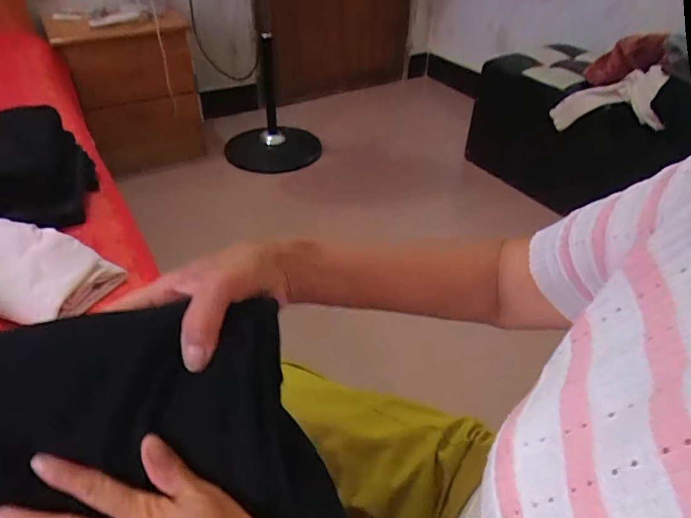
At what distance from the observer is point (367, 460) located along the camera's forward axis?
1.607 ft

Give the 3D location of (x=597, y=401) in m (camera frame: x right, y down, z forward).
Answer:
(0.124, 0.071, 0.241)

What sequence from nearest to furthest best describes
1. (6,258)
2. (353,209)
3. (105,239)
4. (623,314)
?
(623,314), (6,258), (105,239), (353,209)

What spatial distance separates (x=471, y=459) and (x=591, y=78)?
137.3 cm

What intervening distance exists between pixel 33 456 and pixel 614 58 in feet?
5.394

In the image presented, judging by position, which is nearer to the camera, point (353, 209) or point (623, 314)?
point (623, 314)

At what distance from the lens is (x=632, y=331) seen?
25.1cm

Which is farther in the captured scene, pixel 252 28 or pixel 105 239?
pixel 252 28

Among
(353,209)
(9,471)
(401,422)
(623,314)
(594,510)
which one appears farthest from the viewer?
(353,209)

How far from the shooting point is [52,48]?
5.241 feet

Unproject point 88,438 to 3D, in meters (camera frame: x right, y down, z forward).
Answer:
(-0.174, 0.121, 0.311)

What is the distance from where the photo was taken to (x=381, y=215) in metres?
1.900

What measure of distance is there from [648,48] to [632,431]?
1485mm

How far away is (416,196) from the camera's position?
6.499 ft

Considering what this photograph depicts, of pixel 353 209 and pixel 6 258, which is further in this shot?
pixel 353 209

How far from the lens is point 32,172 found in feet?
2.636

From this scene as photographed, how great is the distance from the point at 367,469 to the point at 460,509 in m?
0.096

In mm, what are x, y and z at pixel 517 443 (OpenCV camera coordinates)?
(94, 102, 264)

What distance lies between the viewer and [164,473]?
305mm

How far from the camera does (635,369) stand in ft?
0.771

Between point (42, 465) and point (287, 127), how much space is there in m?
1.870

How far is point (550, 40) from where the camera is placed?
191.7 cm

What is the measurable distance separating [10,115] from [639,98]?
144.5 cm
